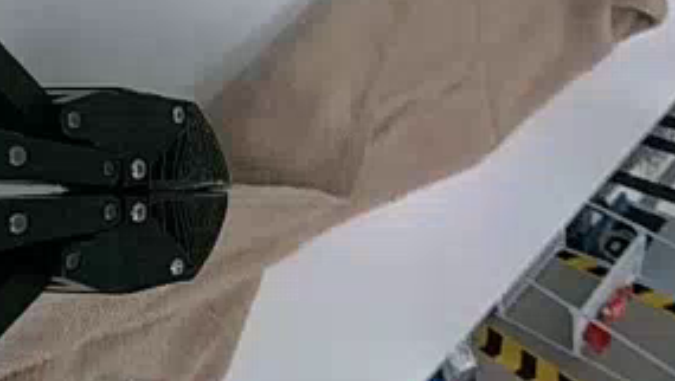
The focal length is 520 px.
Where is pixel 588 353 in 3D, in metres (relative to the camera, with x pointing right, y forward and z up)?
(1.056, 2.050, -0.690)

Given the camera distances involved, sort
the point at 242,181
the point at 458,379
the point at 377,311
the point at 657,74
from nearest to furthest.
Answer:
the point at 242,181 < the point at 377,311 < the point at 657,74 < the point at 458,379

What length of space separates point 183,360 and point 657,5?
1.784 feet

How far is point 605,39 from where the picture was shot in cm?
48.2

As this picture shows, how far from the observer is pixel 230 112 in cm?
30.7

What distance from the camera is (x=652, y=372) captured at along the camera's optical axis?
1955 millimetres

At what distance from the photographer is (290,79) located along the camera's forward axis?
31.0 cm

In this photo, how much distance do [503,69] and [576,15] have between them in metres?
0.109

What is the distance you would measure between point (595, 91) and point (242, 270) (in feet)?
1.653

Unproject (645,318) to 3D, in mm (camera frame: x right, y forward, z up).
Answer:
(1376, 2145, -575)

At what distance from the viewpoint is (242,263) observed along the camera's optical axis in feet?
1.085

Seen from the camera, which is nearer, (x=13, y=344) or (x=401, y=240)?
(x=13, y=344)

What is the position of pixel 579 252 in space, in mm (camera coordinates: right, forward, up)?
(1252, 2532, -320)

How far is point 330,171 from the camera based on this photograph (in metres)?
0.343

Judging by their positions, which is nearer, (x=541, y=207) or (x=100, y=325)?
(x=100, y=325)

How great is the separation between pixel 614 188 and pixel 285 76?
10.041 ft

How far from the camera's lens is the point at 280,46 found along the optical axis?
0.313m

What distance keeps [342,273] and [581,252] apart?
2.507 meters

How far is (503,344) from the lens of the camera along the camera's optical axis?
226.1 centimetres

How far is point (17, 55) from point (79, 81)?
0.088 ft

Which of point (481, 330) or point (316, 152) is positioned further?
point (481, 330)

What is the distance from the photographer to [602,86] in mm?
618

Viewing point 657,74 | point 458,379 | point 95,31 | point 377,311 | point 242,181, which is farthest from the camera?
point 458,379
